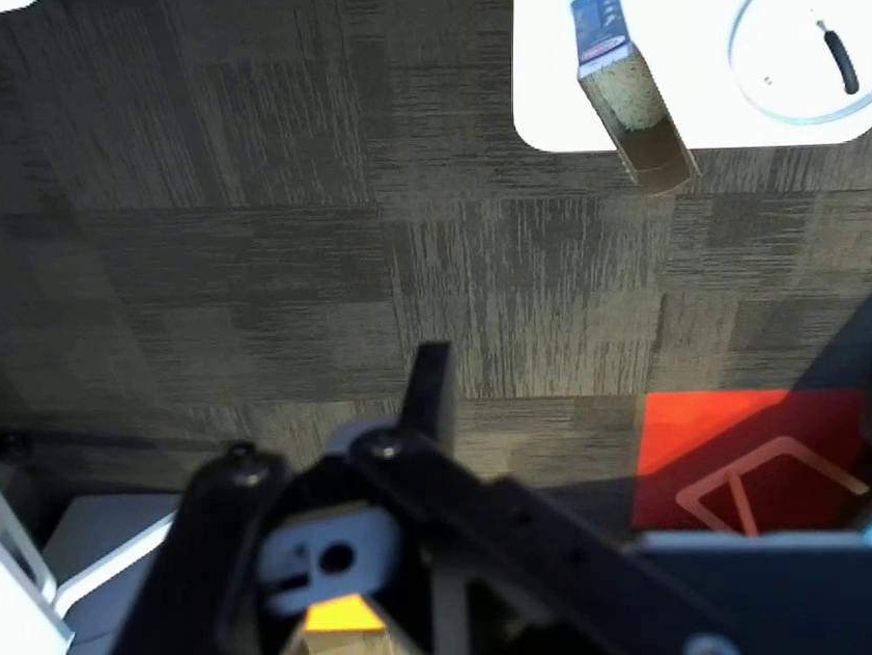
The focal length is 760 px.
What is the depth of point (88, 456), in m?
2.07
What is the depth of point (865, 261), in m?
1.64
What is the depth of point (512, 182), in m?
1.50
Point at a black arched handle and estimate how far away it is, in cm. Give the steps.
Location: (827, 35)
Edge pixels: (829, 30), (855, 92)
Apparent size = √((855 - 829)² + (92 - 30)²) = 67 px
True size ≈ 5.4 cm
Distance from the camera = focal length × true size / apparent size = 760 × 5.4 / 67 = 61.3 cm
